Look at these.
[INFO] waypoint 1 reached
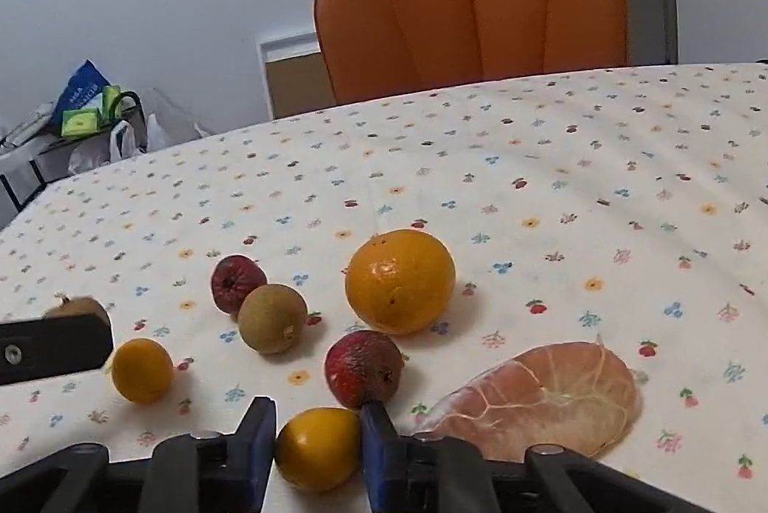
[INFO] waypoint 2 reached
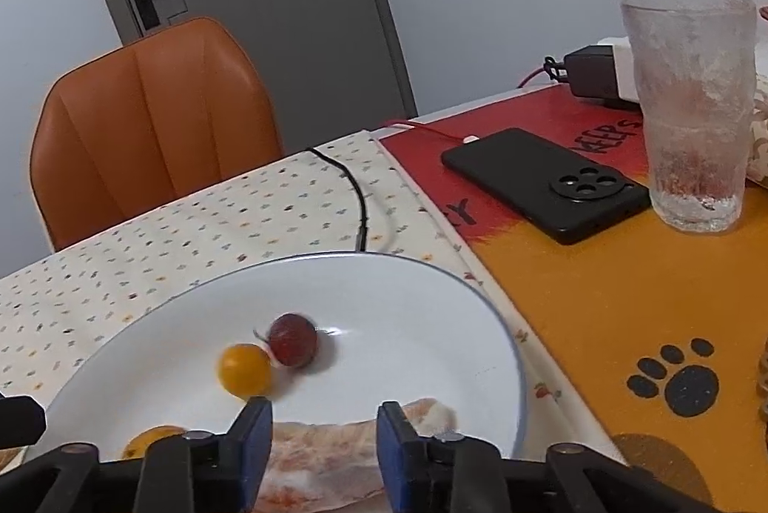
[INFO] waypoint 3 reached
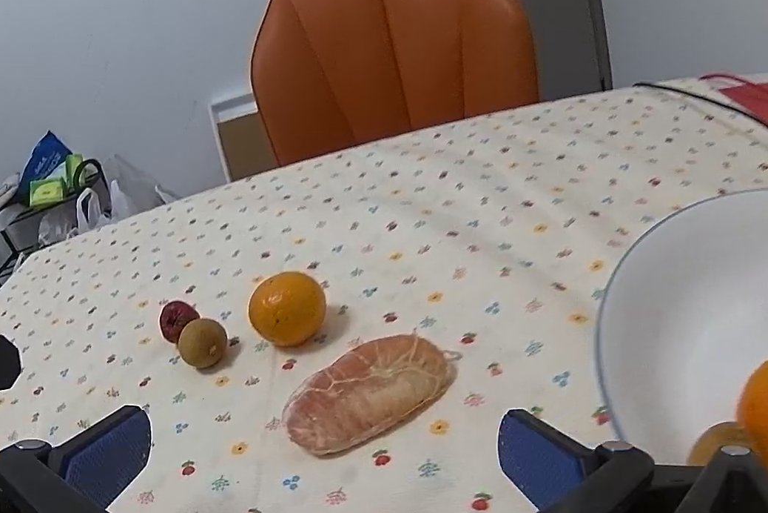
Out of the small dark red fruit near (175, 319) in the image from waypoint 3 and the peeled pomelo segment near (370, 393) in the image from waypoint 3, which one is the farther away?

The small dark red fruit is more distant.

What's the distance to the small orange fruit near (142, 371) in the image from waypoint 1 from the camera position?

I'd estimate 20.2 cm.

